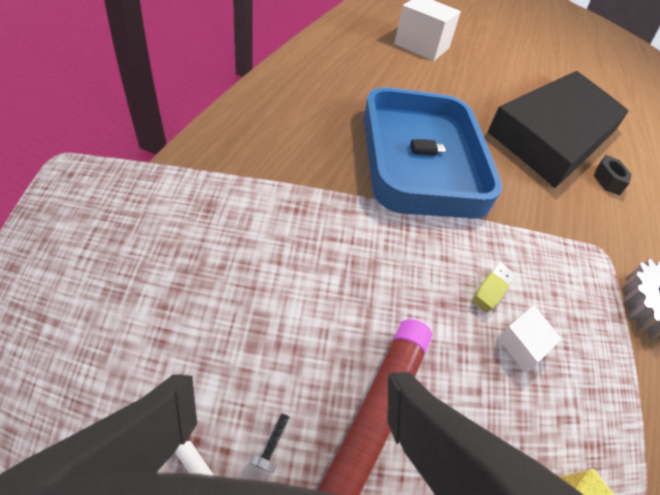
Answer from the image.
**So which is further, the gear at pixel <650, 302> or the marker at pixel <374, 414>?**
the gear

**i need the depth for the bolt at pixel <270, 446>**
171 mm

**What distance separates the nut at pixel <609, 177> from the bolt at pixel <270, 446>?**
342 mm

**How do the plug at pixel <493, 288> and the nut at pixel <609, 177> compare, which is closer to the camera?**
the plug

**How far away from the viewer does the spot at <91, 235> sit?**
233 mm

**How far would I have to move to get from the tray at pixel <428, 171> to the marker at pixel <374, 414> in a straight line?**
181 mm

